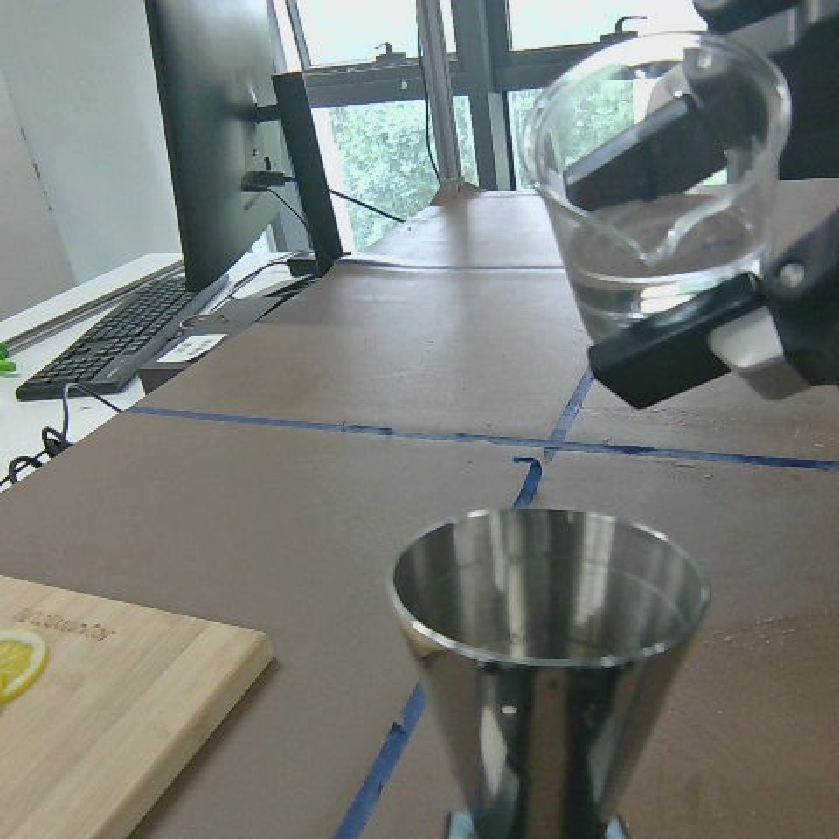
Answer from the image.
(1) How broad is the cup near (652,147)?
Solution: about 4.7 cm
